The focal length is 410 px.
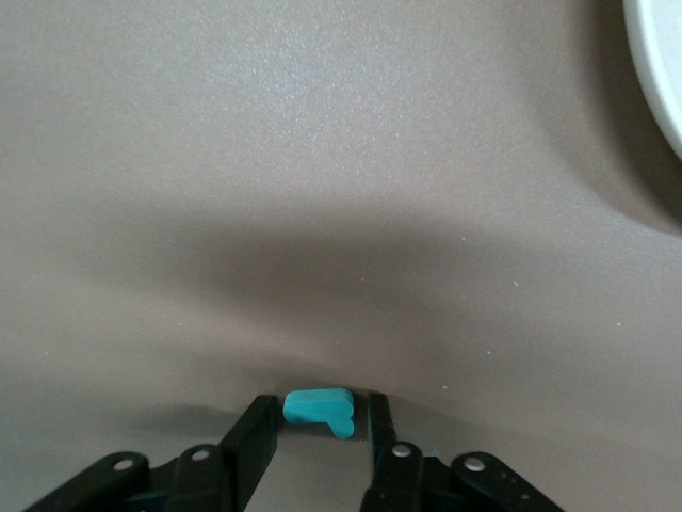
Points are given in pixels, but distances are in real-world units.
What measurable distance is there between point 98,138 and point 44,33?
0.033m

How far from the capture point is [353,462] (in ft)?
0.527

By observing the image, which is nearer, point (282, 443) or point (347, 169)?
point (347, 169)

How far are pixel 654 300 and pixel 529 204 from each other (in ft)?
0.203

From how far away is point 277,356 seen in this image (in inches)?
5.92

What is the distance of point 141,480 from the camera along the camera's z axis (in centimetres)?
10.3

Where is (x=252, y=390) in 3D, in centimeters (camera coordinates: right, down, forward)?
(-3.4, 4.8, 15.3)

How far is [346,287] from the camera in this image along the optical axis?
146mm

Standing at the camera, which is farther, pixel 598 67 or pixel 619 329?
pixel 619 329

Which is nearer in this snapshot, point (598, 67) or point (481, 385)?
point (598, 67)

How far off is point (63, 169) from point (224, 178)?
2.06 inches

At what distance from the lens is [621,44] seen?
131 millimetres

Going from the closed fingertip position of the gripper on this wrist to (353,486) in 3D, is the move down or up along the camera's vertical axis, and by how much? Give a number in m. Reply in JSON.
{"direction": "down", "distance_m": 0.028}

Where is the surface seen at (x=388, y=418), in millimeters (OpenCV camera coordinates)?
(15, 53, 139)

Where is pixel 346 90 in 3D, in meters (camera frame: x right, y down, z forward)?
(0.001, -0.054, 0.132)

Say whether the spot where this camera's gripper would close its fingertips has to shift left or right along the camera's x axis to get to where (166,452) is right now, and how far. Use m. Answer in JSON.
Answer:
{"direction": "left", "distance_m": 0.058}

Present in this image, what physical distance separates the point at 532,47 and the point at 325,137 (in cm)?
7.2

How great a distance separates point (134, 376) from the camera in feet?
0.492

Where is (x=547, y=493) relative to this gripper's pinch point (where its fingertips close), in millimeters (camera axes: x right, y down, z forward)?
(93, 33, 3)

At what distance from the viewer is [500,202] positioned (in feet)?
0.463

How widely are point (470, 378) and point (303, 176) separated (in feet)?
0.315

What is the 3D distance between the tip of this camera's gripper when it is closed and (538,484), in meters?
0.094

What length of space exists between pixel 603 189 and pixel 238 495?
0.153m

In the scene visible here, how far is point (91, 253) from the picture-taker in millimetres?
140

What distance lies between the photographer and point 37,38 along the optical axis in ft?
0.411
